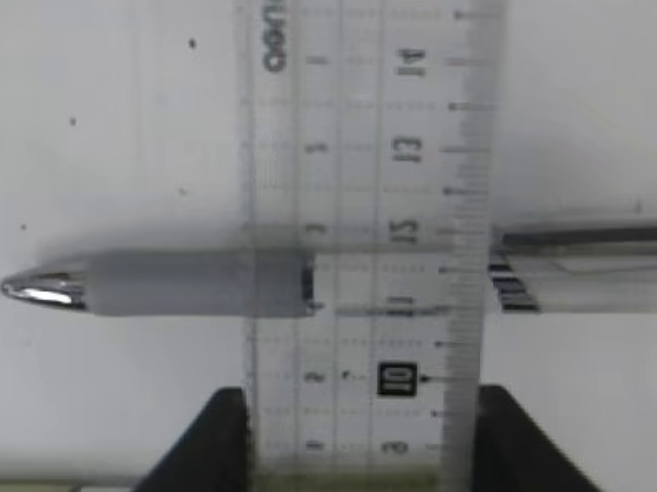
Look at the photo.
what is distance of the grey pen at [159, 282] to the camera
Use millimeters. 147
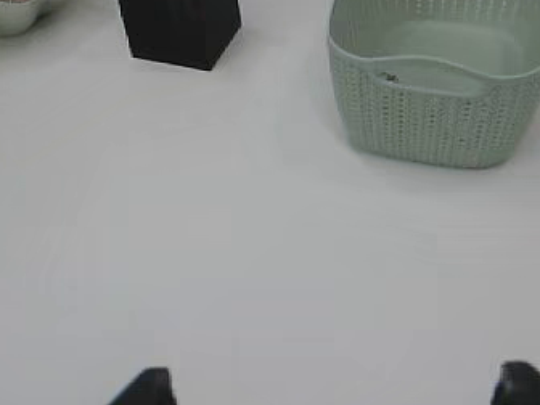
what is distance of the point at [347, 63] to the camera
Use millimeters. 501
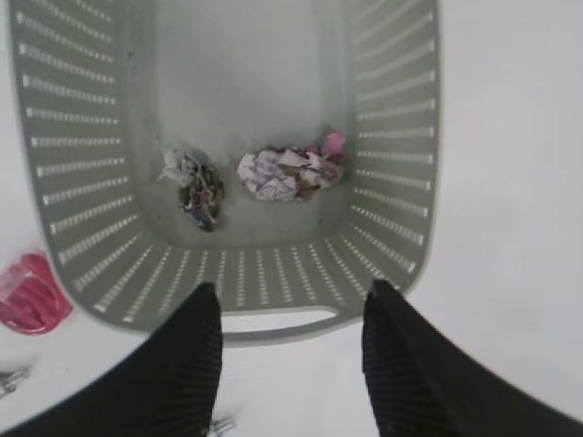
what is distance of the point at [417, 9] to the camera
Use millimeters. 199
